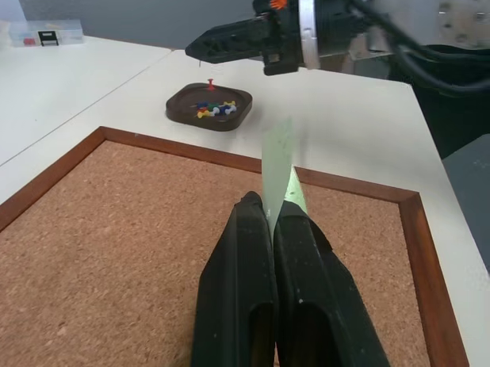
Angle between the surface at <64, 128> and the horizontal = 0°
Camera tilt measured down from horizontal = 38°
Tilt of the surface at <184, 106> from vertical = 88°
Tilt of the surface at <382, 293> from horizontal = 1°
